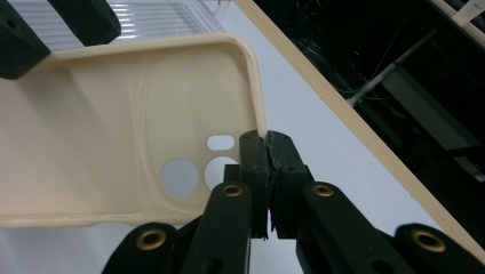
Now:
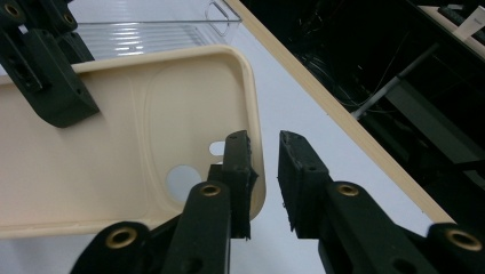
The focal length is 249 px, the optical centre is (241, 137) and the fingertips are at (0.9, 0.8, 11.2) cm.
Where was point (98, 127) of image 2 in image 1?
[54, 109]
